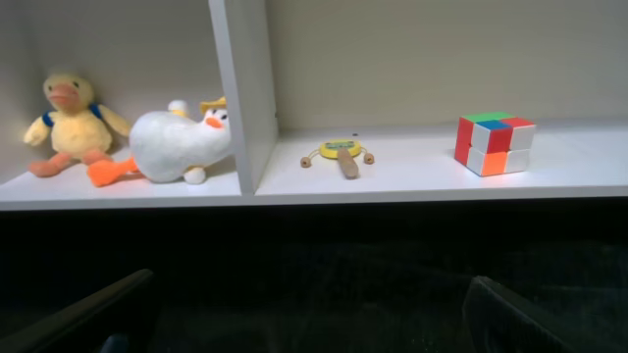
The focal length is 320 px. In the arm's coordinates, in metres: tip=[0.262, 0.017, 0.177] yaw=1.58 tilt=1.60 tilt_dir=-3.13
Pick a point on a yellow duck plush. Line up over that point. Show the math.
Yellow duck plush: pixel (68, 124)
Spot straight below the gripper: below the image
Error right in the image: about -0.315 m
Error up in the image: about 0.306 m
Image right, in the arm's axes = (cos(yaw), sin(yaw)) = (cos(1.58), sin(1.58)) = (-0.009, 1.000)
Image up, in the arm's axes = (-sin(yaw), cos(yaw)) = (-1.000, -0.009)
Move = error right * image right + error up * image up = -0.315 * (-0.009, 1.000) + 0.306 * (-1.000, -0.009) = (-0.303, -0.318) m
New position = tip + move = (0.262, 0.017) + (-0.303, -0.318) = (-0.041, -0.301) m
Length of the move = sqrt((-0.303)^2 + (-0.318)^2) = 0.439 m
Lined up before the move (within 0.02 m)? 0.439 >= 0.02, so no
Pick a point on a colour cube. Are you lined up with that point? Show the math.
Colour cube: pixel (495, 144)
Spot straight below the gripper: below the image
Error right in the image: about 0.166 m
Error up in the image: about 0.215 m
Image right, in the arm's axes = (cos(yaw), sin(yaw)) = (cos(1.58), sin(1.58)) = (-0.009, 1.000)
Image up, in the arm's axes = (-sin(yaw), cos(yaw)) = (-1.000, -0.009)
Move = error right * image right + error up * image up = 0.166 * (-0.009, 1.000) + 0.215 * (-1.000, -0.009) = (-0.216, 0.164) m
New position = tip + move = (0.262, 0.017) + (-0.216, 0.164) = (0.046, 0.181) m
Length of the move = sqrt((-0.216)^2 + 0.164^2) = 0.271 m
Lined up (within 0.02 m)? 0.271 >= 0.02, so no
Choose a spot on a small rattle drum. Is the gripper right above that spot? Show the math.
Small rattle drum: pixel (338, 155)
Spot straight below the gripper: below the image
Error right in the image: about 0.017 m
Error up in the image: about 0.269 m
Image right, in the arm's axes = (cos(yaw), sin(yaw)) = (cos(1.58), sin(1.58)) = (-0.009, 1.000)
Image up, in the arm's axes = (-sin(yaw), cos(yaw)) = (-1.000, -0.009)
Move = error right * image right + error up * image up = 0.017 * (-0.009, 1.000) + 0.269 * (-1.000, -0.009) = (-0.269, 0.015) m
New position = tip + move = (0.262, 0.017) + (-0.269, 0.015) = (-0.007, 0.032) m
Length of the move = sqrt((-0.269)^2 + 0.015^2) = 0.269 m
Lined up (within 0.02 m)? 0.269 >= 0.02, so no
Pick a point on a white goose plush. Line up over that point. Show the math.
White goose plush: pixel (177, 142)
Spot straight below the gripper: below the image
Error right in the image: about -0.146 m
Error up in the image: about 0.230 m
Image right, in the arm's axes = (cos(yaw), sin(yaw)) = (cos(1.58), sin(1.58)) = (-0.009, 1.000)
Image up, in the arm's axes = (-sin(yaw), cos(yaw)) = (-1.000, -0.009)
Move = error right * image right + error up * image up = -0.146 * (-0.009, 1.000) + 0.230 * (-1.000, -0.009) = (-0.229, -0.148) m
New position = tip + move = (0.262, 0.017) + (-0.229, -0.148) = (0.033, -0.131) m
Length of the move = sqrt((-0.229)^2 + (-0.148)^2) = 0.273 m
Lined up before the move (within 0.02 m)? 0.273 >= 0.02, so no
